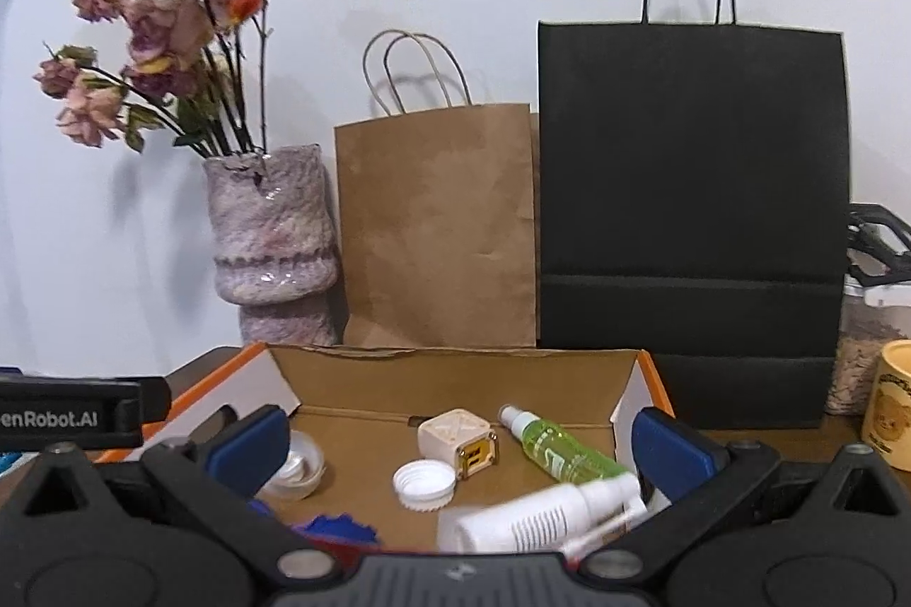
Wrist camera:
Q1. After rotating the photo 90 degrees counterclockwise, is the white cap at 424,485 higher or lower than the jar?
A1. lower

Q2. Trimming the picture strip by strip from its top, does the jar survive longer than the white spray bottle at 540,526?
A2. no

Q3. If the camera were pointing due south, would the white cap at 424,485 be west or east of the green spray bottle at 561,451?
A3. east

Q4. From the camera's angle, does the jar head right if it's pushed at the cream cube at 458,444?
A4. no

